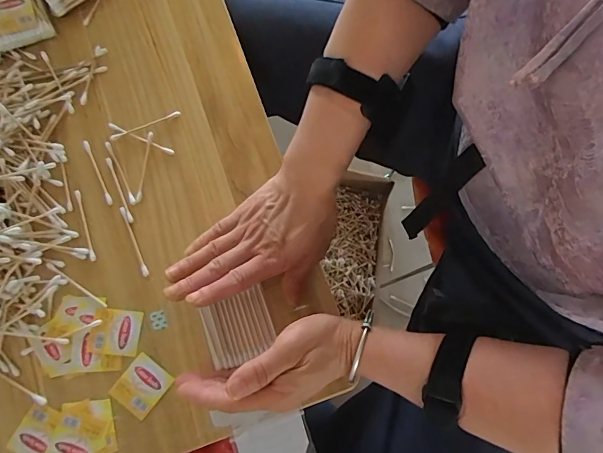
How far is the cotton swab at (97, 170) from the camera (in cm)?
42.0
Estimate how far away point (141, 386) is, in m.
0.376
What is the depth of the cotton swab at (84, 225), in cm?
40.9
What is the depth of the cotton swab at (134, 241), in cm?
40.4
